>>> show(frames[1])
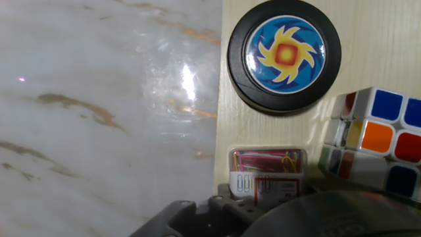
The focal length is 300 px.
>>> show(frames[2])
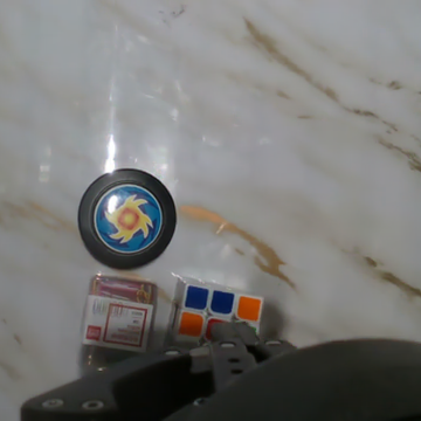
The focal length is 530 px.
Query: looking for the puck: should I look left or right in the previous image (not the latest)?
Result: Right
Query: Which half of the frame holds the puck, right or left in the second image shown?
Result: Left
